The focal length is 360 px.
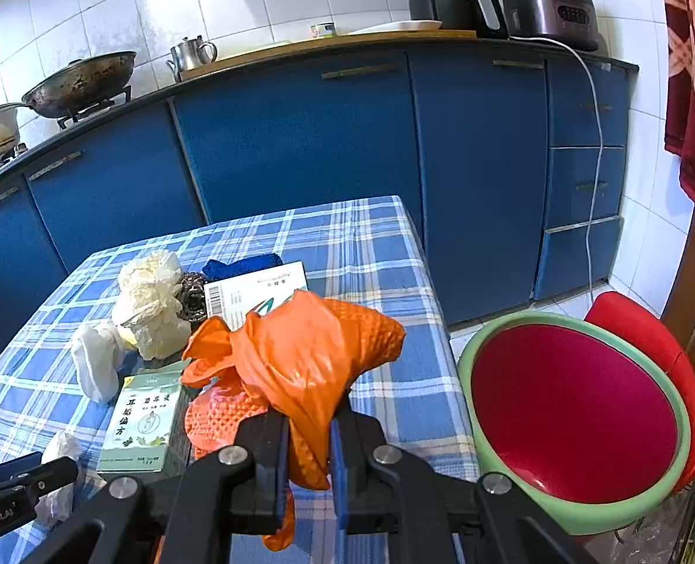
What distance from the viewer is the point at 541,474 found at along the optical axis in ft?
1.305

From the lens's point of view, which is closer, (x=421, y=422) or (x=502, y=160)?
(x=421, y=422)

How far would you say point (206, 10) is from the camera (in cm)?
83.1

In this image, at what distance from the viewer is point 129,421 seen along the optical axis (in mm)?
200

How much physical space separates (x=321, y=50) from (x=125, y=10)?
81.2 centimetres

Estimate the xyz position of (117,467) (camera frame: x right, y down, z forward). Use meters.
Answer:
(-0.140, 0.116, 0.167)

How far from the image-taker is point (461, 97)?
67.7 cm

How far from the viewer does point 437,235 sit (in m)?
0.846

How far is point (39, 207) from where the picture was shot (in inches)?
22.39

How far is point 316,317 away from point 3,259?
0.970 m

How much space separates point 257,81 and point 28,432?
25.50 inches

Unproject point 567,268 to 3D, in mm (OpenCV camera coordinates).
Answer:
(712, -49, 1003)

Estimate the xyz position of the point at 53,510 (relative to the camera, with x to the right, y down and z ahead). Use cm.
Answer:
(-18.8, 15.2, 13.8)

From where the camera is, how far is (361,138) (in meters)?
0.685

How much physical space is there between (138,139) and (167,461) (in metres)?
0.634

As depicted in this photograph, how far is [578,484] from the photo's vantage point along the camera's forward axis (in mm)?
342

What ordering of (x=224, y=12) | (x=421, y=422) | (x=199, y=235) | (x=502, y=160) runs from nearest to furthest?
(x=421, y=422), (x=199, y=235), (x=502, y=160), (x=224, y=12)

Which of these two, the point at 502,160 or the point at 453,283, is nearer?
the point at 502,160

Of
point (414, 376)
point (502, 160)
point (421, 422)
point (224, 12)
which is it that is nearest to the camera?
point (421, 422)

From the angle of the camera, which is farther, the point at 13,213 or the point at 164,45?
the point at 164,45

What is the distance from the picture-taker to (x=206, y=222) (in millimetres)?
709

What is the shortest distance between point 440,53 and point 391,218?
1.484ft

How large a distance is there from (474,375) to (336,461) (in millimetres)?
261
